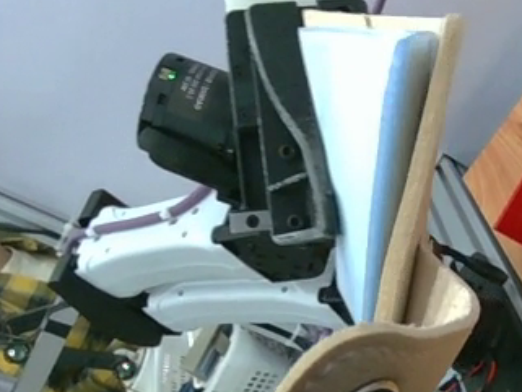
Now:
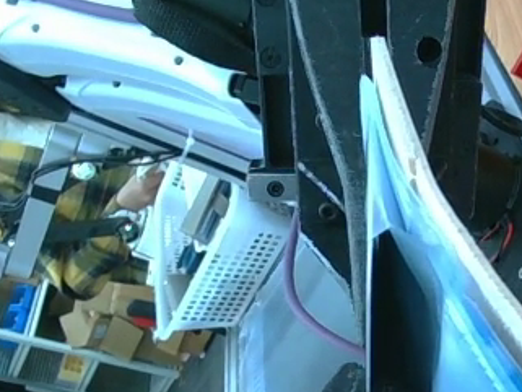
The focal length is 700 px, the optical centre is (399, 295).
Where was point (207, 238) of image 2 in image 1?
[206, 374]
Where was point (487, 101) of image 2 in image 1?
[472, 253]
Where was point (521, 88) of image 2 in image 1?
[502, 242]
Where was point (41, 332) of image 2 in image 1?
out of view
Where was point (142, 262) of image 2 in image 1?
out of view
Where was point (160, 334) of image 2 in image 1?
out of view
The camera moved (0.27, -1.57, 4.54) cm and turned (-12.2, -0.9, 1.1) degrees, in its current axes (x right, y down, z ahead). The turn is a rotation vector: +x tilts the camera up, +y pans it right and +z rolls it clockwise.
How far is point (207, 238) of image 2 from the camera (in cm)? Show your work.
Same point in image 1: (206, 374)
Lens distortion: small
Corrected for the turn = (206, 374) rotated by (12.2, 0.9, -1.1) degrees = (218, 228)
Disparity in x = 218 - 207 = 11 px
Pixels from centre = 218 - 399 = -181 px
Depth = (focal length * move right - pixels from centre * move ahead) / disparity = (700 * 0.27 - (-181) * 4.54) / 11 = (189 - (-821.74)) / 11 = 1010.74 / 11 = 91.9 cm
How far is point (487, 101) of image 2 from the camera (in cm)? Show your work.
Same point in image 1: (472, 253)
Lens distortion: small
Corrected for the turn = (472, 253) rotated by (12.2, 0.9, -1.1) degrees = (484, 97)
Disparity in y = 97 - 101 = -4 px, too small to triangulate
Depth ≈ 61.0 cm
